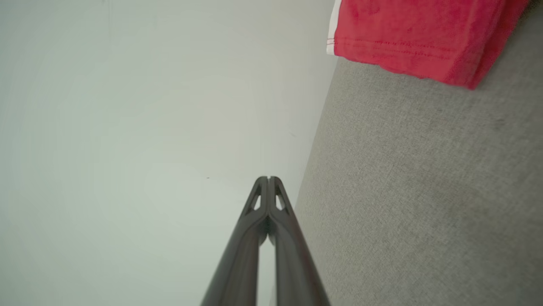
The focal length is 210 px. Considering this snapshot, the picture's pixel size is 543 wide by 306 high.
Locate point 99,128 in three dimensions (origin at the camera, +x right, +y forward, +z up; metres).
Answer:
(-0.356, 0.427, 0.048)

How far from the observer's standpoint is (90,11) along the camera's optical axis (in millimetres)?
368

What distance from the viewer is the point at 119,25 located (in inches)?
14.82

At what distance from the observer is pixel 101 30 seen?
37.7cm

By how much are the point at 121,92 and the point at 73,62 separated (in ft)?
0.349

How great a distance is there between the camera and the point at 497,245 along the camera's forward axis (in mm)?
103

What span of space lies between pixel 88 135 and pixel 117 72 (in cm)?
15.1

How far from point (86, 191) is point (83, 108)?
0.194 m

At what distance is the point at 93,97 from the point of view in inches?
15.99

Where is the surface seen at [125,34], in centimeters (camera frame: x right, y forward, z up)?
(-27.2, 38.2, 22.1)

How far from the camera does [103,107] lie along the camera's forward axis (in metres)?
0.413

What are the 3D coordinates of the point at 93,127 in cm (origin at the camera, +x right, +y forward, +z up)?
(-36.7, 42.6, 5.1)

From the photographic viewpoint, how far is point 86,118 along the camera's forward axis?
16.51 inches

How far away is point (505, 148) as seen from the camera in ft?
0.340

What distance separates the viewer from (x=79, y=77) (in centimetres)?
39.7
